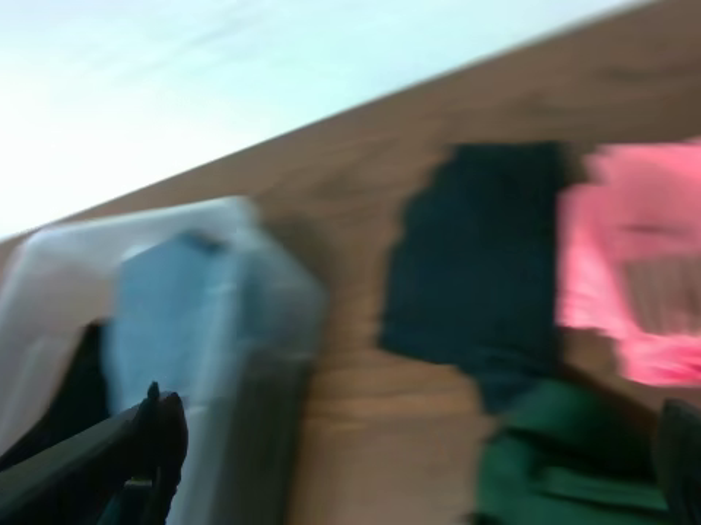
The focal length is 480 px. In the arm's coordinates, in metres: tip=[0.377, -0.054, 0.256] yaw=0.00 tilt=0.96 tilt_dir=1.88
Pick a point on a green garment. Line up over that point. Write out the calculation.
Green garment: pixel (564, 468)
Spot straight below the gripper: (575, 477)
Offset right in the image ~ -0.006 m
Offset up in the image ~ 0.006 m
Image right, in the arm's axes = (cos(yaw), sin(yaw)) = (cos(0.00), sin(0.00)) = (1.000, 0.000)
Image up, in the arm's axes = (-sin(yaw), cos(yaw)) = (0.000, 1.000)
Move = offset right * image right + offset up * image up = -0.006 * (1.000, 0.000) + 0.006 * (0.000, 1.000) = (-0.006, 0.006) m
Target = tip + move = (0.377, -0.054) + (-0.006, 0.006) = (0.371, -0.048) m
Length of the move = sqrt((-0.006)**2 + 0.006**2) = 0.008 m
Already lined up (within 0.02 m)? 0.008 < 0.02, so yes
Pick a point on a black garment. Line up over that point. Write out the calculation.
Black garment: pixel (468, 320)
Spot straight below the gripper: (575, 477)
Offset right in the image ~ -0.065 m
Offset up in the image ~ 0.113 m
Image right, in the arm's axes = (cos(yaw), sin(yaw)) = (cos(0.00), sin(0.00)) = (1.000, 0.000)
Image up, in the arm's axes = (-sin(yaw), cos(yaw)) = (0.000, 1.000)
Move = offset right * image right + offset up * image up = -0.065 * (1.000, 0.000) + 0.113 * (0.000, 1.000) = (-0.065, 0.113) m
Target = tip + move = (0.377, -0.054) + (-0.065, 0.113) = (0.312, 0.059) m
Length of the move = sqrt((-0.065)**2 + 0.113**2) = 0.130 m
Already lined up (within 0.02 m)? 0.130 >= 0.02, so no
